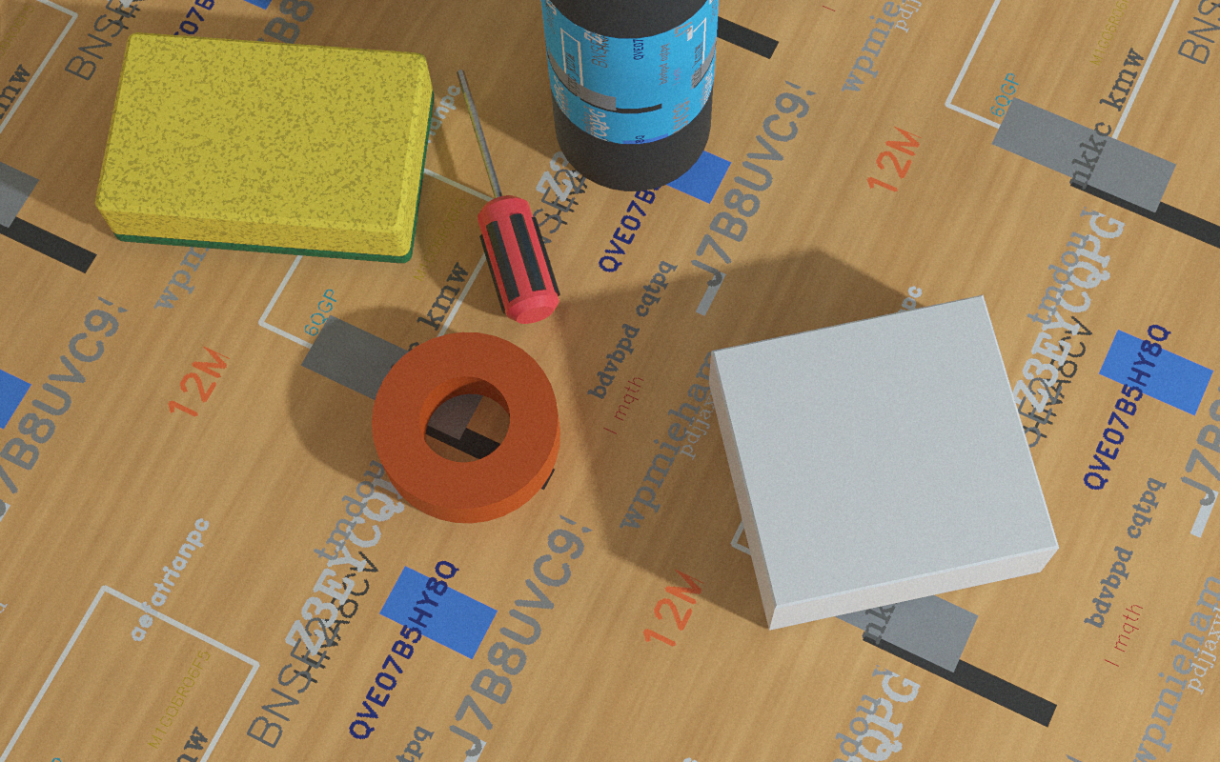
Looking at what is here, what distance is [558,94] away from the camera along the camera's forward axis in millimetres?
691

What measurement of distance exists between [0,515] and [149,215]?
0.394 ft

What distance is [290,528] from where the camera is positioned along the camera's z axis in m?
0.690

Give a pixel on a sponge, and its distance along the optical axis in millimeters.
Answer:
(267, 148), 707 millimeters

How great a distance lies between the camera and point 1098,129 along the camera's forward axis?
0.736 metres

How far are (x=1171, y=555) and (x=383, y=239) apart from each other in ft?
0.991

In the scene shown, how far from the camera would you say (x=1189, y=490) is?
0.688 metres

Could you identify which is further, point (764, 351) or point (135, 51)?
point (135, 51)

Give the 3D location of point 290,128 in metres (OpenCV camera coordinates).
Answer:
(-0.117, -0.093, 0.709)

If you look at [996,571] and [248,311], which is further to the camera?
[248,311]

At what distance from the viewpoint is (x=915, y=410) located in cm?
66.3

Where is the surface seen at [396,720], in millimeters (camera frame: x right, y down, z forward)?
(-74, 117, 666)

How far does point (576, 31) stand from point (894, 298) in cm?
16.6

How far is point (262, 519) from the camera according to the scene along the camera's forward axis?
0.692m

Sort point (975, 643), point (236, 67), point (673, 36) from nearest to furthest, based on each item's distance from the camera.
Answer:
point (673, 36) → point (975, 643) → point (236, 67)

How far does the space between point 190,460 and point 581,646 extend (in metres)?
0.158

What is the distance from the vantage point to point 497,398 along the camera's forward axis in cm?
70.0

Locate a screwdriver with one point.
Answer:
(513, 243)

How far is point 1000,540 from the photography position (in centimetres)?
64.7
